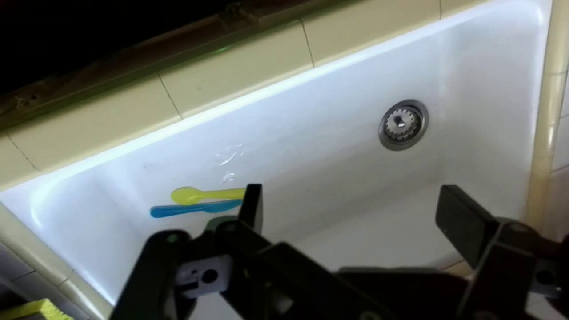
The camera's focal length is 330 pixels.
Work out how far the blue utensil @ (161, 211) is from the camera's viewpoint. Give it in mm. The distance from the camera to the blue utensil @ (161, 211) is 597 millimetres.
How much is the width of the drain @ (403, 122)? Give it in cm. The estimated width of the drain @ (403, 122) is 10.9 centimetres.
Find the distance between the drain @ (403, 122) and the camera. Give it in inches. In this image, the depth of the drain @ (403, 122) is roughly 25.6 inches.
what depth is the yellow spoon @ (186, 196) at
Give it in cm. Looking through the camera, the yellow spoon @ (186, 196) is about 60.0 centimetres away.
